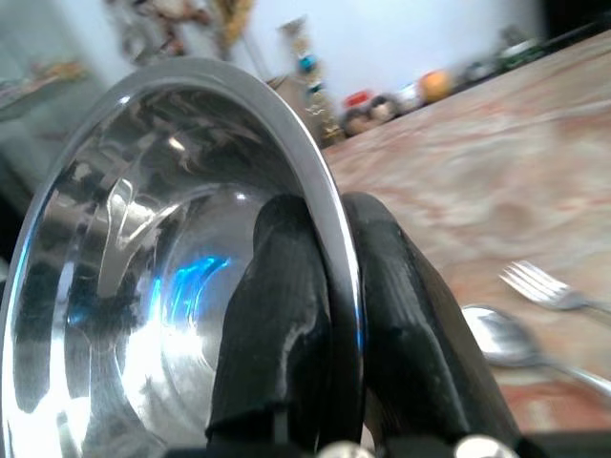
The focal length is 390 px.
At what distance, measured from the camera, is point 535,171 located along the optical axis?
47.6 centimetres

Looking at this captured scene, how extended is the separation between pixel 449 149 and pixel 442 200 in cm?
17.0

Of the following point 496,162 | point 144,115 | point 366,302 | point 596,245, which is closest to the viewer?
point 366,302

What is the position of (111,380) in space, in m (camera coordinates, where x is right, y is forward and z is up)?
(-0.075, 0.149, -0.061)

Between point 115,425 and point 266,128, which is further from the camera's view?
point 115,425

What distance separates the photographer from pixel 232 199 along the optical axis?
0.454ft

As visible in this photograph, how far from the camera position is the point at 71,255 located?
0.153 m

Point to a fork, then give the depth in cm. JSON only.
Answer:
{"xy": [549, 288], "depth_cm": 30.2}

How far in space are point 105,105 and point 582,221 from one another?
0.407m

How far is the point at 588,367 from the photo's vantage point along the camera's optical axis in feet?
0.766

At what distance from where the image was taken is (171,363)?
5.85 inches

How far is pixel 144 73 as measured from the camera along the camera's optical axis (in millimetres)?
118

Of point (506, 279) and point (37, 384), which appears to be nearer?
point (37, 384)

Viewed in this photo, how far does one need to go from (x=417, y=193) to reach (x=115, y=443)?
503 millimetres

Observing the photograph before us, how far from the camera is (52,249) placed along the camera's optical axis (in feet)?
0.494

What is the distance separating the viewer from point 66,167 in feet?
0.471

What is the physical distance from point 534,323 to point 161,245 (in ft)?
0.870

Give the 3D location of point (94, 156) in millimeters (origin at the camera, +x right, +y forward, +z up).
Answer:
(-77, 141, 25)
